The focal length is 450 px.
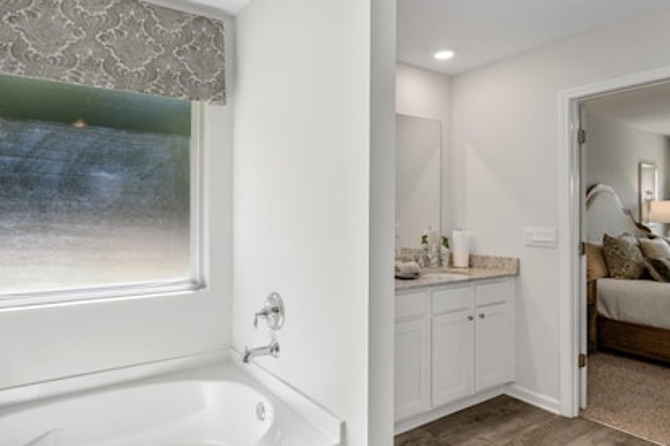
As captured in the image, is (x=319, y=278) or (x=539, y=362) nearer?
(x=319, y=278)

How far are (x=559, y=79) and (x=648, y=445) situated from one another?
2.20 meters

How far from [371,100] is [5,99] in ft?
5.58

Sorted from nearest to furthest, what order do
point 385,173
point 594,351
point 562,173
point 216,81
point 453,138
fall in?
point 385,173
point 216,81
point 562,173
point 453,138
point 594,351

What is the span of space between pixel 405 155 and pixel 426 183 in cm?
30

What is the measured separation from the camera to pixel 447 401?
287 centimetres

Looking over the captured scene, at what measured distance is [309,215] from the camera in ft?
5.99

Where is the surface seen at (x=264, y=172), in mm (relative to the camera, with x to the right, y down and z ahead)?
(-349, -253, 2158)

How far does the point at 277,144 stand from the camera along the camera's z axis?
80.0 inches

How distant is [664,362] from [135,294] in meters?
4.26

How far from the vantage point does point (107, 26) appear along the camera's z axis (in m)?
2.02

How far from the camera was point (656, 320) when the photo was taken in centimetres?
400

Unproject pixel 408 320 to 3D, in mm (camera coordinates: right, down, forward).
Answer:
(414, 555, 2630)

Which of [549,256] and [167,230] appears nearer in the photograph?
[167,230]

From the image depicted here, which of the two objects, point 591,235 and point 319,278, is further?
point 591,235

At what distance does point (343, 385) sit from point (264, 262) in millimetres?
751

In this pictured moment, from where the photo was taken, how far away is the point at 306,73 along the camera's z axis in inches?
71.7

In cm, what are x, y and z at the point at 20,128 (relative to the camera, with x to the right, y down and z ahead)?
(-147, -44, 198)

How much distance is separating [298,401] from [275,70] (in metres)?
1.46

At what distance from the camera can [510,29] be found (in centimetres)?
274

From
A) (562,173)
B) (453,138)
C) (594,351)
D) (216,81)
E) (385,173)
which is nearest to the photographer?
(385,173)

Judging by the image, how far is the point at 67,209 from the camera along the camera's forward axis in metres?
2.10

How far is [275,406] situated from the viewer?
1.91 metres
